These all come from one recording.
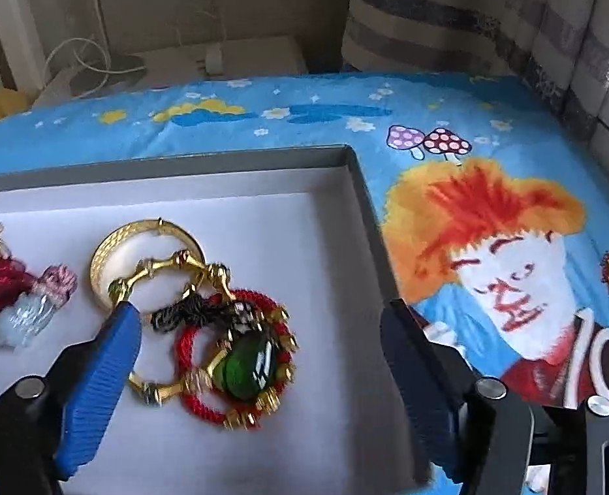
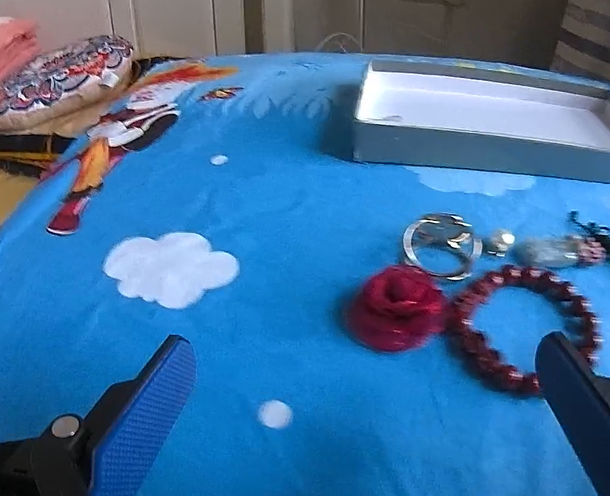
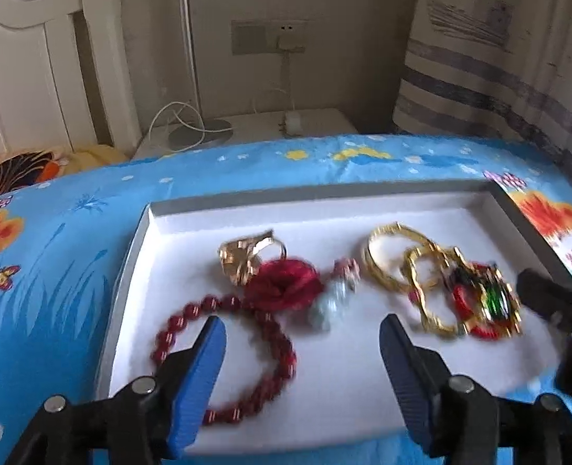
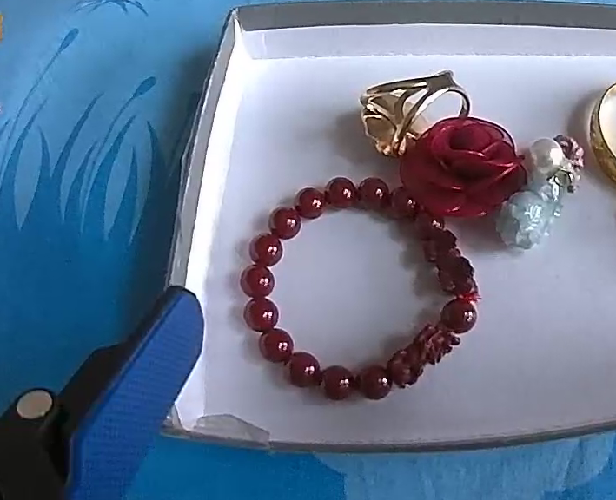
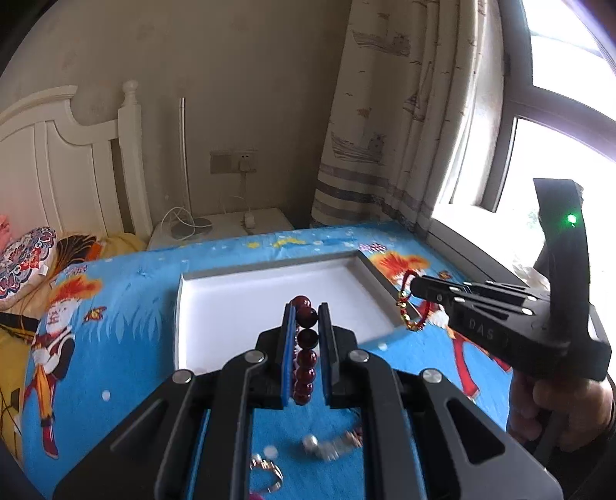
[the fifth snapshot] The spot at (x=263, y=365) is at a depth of 7.0 centimetres.
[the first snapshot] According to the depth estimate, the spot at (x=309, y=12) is 70.2 centimetres from the camera.
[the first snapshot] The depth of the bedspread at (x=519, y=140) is 27.9 centimetres.
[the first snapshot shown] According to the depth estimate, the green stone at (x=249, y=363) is 15.4 centimetres from the camera.
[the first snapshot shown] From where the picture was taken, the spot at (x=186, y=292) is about 17.5 centimetres away.
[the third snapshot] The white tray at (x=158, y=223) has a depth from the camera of 23.1 centimetres.
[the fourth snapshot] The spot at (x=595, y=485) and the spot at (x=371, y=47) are 19.8 centimetres apart.
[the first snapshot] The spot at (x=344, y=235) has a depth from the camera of 20.7 centimetres.
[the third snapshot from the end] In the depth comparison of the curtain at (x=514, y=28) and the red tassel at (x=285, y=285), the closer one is the red tassel.
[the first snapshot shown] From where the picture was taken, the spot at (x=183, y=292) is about 17.5 centimetres away.
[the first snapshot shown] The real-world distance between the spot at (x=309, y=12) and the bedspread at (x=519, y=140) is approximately 59.1 centimetres.
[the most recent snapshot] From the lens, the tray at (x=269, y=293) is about 33.6 centimetres away.
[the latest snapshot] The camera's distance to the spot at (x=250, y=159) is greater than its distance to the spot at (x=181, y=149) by 19.6 centimetres.
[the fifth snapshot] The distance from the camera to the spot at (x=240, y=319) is 29.0 centimetres.
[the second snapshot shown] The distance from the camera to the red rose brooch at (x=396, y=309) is 17.8 centimetres.
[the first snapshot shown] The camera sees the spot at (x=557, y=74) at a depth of 28.9 centimetres.
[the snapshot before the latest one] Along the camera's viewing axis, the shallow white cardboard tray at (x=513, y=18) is 20.3 centimetres out.
